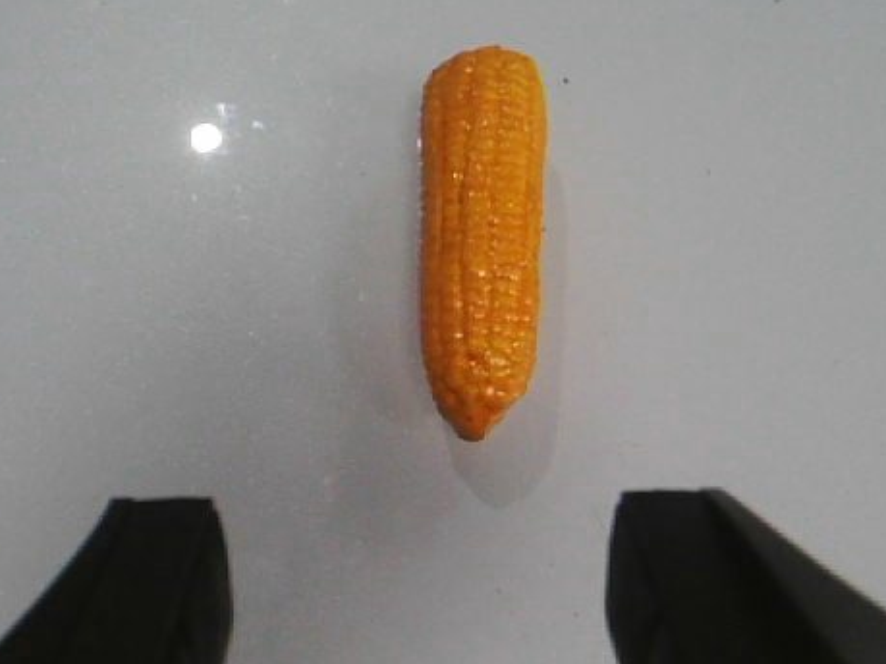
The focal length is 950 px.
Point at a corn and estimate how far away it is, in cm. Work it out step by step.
Pixel: (485, 110)
Edge pixels: (483, 47), (483, 437)
Span in pixels = 437 - 47 = 390 px
Actual span: about 13.1 cm
Depth = focal length * actual span / span in pixels = 950 * 13.1 / 390 = 31.9 cm
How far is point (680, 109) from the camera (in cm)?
36.3
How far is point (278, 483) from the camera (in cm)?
31.3
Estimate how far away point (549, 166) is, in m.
0.354
